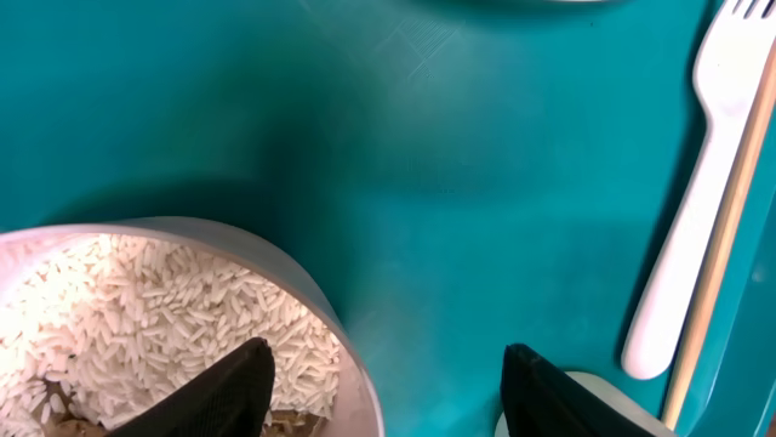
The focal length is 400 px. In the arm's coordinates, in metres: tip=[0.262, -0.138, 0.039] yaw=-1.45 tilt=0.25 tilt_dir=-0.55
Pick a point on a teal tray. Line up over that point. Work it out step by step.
Teal tray: pixel (445, 141)
Where the gripper would land: (366, 281)
Error right in the picture ≈ 0.026 m
Error up in the picture ≈ 0.048 m
Picture right, in the arm's axes = (cos(yaw), sin(yaw)) = (cos(-1.45), sin(-1.45)) = (0.121, -0.993)
Picture up, in the arm's axes = (-sin(yaw), cos(yaw)) = (0.993, 0.121)
Move = error right × picture right + error up × picture up = 0.026 × (0.121, -0.993) + 0.048 × (0.993, 0.121) = (0.051, -0.020) m
Target = tip + move = (0.262, -0.138) + (0.051, -0.020) = (0.313, -0.158) m
Length of the move = √(0.051² + (-0.020)²) = 0.055 m
Lined up to begin with (within 0.02 m)? 0.055 ≥ 0.02, so no
